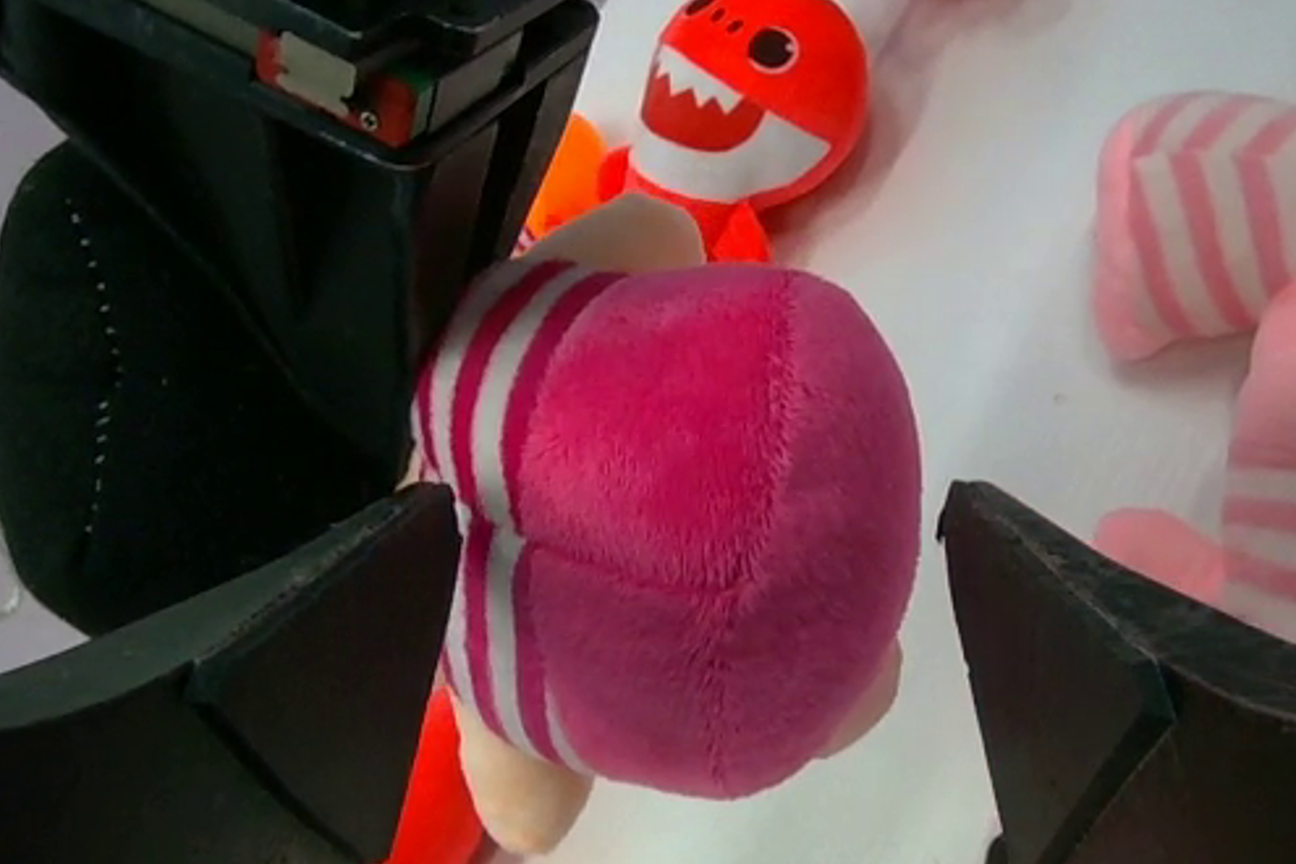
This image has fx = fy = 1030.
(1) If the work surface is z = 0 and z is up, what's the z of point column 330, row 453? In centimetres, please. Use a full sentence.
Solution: Point column 330, row 453 is 27.0 cm above the work surface.
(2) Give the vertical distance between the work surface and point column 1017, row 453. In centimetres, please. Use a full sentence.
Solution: Relative to the work surface, the height of point column 1017, row 453 is 0.0 cm.
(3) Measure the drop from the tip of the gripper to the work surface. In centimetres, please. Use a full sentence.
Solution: The tool tip's height over the work surface is 25.6 cm.
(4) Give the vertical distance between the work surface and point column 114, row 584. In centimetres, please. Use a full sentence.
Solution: Relative to the work surface, the height of point column 114, row 584 is 28.6 cm.
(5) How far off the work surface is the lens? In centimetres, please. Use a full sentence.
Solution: The camera is 37.0 cm above the work surface.
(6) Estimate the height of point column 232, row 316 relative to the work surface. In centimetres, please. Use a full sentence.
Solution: Relative to the work surface, the height of point column 232, row 316 is 29.5 cm.
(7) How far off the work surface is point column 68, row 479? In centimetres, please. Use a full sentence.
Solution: Measured up from the work surface, point column 68, row 479 is at 29.9 cm.
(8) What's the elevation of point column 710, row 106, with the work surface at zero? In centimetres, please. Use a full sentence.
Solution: Relative to the work surface, the height of point column 710, row 106 is 8.4 cm.
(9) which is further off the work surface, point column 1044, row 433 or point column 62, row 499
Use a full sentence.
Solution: The one that's higher is point column 62, row 499.
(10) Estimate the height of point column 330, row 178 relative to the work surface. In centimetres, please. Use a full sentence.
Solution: Point column 330, row 178 is 30.6 cm above the work surface.
